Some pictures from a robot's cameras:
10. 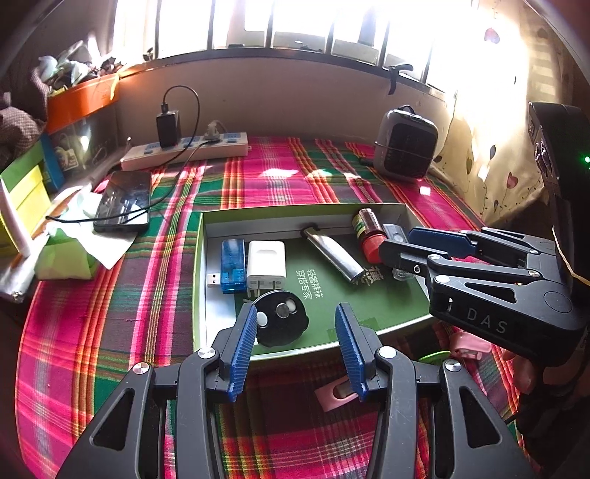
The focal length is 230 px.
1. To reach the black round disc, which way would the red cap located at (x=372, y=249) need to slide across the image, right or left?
left
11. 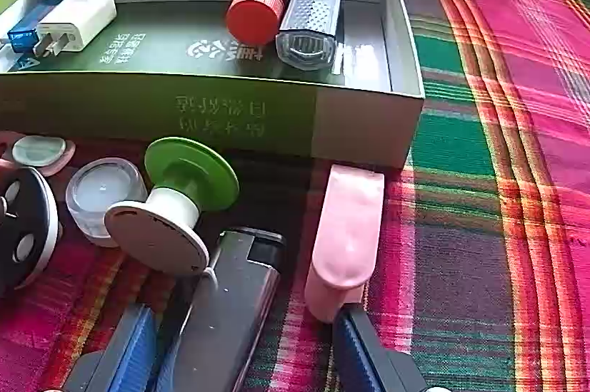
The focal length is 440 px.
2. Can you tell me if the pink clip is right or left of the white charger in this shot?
right
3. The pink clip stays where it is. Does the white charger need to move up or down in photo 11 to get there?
down
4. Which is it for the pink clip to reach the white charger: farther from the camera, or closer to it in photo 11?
farther
